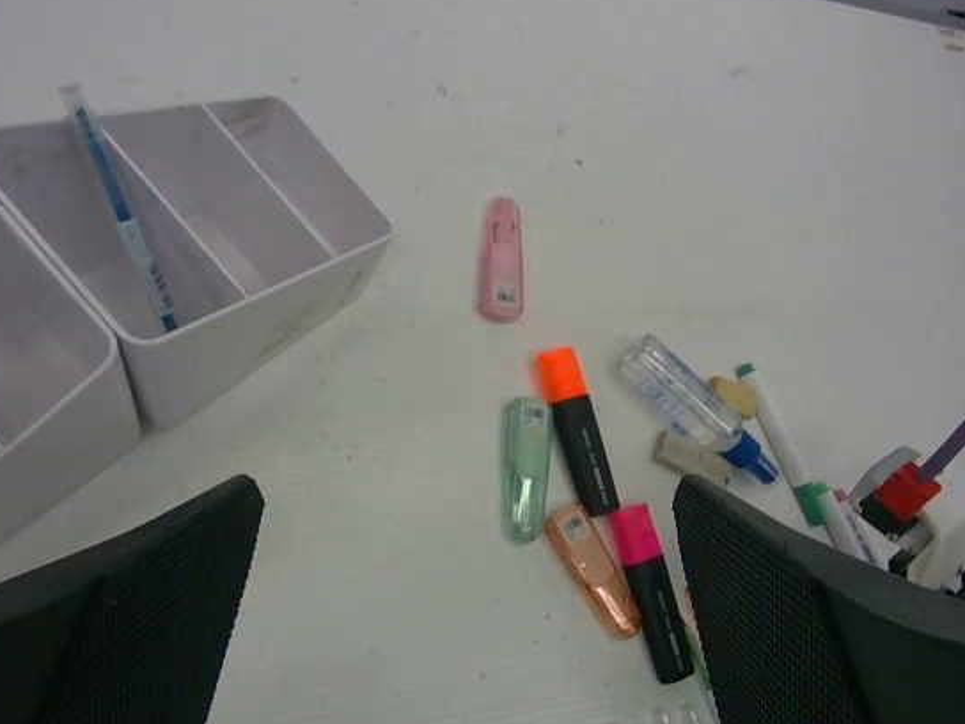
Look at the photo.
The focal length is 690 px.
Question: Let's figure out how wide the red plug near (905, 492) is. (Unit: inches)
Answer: 0.7 in, roughly.

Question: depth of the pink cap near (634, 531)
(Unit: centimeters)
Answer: Maybe 41.5 cm.

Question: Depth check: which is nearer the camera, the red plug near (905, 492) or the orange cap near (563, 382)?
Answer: The red plug sits closer.

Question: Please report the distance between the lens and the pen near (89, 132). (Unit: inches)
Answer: That's 10.2 in.

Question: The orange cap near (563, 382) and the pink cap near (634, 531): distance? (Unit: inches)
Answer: roughly 3.9 in

